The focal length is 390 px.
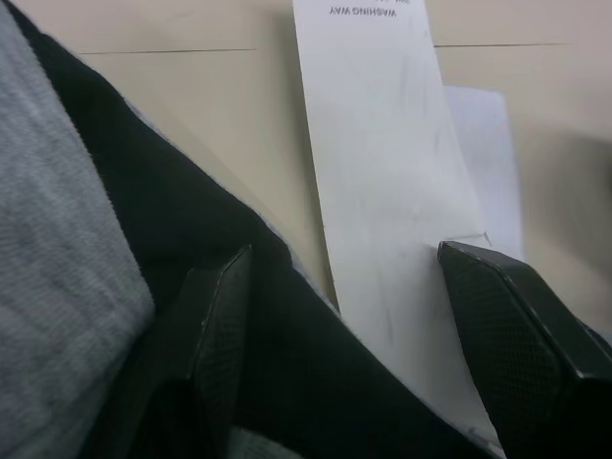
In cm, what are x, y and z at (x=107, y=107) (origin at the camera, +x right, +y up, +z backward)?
(-5.5, 3.4, -10.7)

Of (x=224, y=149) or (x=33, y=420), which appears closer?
(x=33, y=420)

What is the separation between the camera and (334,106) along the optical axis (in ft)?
0.373

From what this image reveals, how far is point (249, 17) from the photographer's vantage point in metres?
0.127

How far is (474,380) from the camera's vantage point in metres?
0.083

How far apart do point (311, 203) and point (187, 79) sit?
5.6 centimetres

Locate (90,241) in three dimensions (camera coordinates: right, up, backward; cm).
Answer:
(-3.5, -0.2, -6.3)

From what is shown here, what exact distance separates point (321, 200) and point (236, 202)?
0.022 metres

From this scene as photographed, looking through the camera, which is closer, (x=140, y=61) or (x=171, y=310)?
(x=171, y=310)

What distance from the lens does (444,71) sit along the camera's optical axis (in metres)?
0.122

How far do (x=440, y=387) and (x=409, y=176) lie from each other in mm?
55

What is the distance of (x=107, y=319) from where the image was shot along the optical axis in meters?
0.060

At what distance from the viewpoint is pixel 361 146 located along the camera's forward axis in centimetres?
11.0

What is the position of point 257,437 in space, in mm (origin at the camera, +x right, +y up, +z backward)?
(-10, -42, -79)

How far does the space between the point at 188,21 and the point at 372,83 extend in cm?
6.5

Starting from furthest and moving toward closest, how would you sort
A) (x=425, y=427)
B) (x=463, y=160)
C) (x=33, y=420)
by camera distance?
(x=463, y=160)
(x=425, y=427)
(x=33, y=420)

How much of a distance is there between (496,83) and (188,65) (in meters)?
0.098

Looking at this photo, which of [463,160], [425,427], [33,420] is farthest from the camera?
[463,160]

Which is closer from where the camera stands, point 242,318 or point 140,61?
point 242,318

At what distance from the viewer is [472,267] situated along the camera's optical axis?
0.085 metres

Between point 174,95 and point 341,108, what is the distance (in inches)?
1.95

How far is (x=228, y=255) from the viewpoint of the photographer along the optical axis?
8.4 cm

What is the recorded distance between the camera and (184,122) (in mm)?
111
